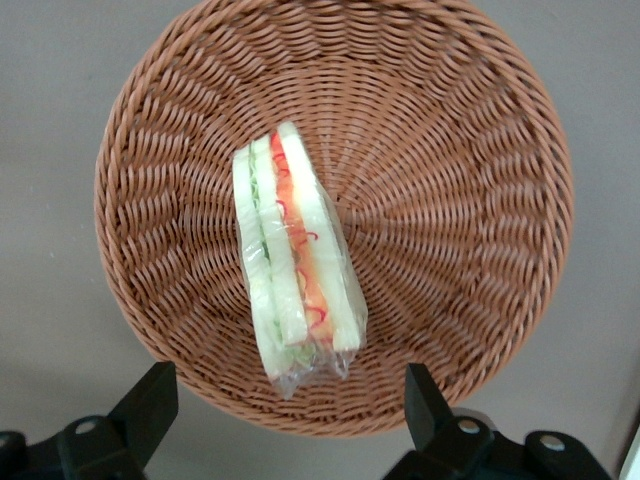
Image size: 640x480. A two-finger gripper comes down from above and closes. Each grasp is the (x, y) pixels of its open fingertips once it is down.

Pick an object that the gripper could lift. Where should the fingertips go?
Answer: [[238, 324], [366, 252]]

